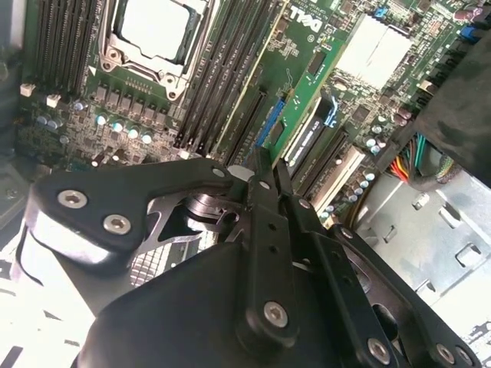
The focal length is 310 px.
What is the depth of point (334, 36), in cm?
23.4
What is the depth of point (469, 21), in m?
0.225
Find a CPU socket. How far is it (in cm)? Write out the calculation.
Pixel: (154, 38)
Opposite edges: (103, 16), (201, 52)
Size in the image = sqrt((201 - 103)**2 + (52 - 16)**2) = 104 px
True size ~ 7.6 cm
Distance from the camera = focal length * true size / size in the image = 310 * 7.6 / 104 = 22.7 cm
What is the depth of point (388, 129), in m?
0.272
